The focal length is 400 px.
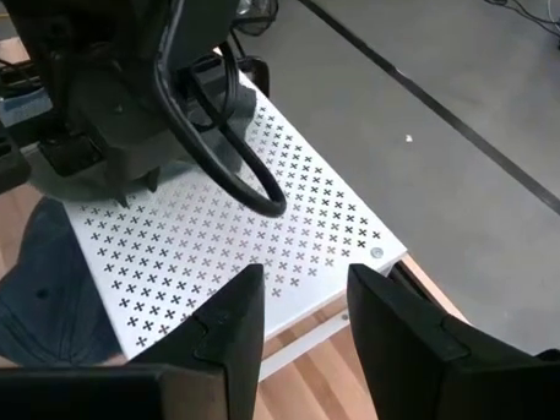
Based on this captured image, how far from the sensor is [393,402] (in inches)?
2.98

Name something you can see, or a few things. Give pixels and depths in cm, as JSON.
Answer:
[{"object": "stand", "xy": [229, 246], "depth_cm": 30.7}]

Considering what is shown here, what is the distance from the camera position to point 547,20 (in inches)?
98.07

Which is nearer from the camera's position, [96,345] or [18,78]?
[96,345]

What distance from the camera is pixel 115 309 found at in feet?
0.893

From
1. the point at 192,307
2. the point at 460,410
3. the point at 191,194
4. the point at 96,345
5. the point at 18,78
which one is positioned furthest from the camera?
the point at 18,78

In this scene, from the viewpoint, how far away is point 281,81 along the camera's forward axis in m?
2.022

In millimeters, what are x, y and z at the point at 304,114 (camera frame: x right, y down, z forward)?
(115, -452, 1882)

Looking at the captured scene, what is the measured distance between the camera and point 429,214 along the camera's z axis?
1564 millimetres

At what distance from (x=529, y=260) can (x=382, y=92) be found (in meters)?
1.034

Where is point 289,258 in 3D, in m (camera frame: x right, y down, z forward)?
(0.007, 0.037, 0.304)

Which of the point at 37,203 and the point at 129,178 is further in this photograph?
the point at 37,203

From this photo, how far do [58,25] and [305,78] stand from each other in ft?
6.414

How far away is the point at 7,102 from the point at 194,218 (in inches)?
15.57

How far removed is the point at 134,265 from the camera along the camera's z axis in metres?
0.293

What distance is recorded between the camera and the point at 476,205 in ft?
5.273

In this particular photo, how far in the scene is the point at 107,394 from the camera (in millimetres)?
35

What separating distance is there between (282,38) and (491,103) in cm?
117.0
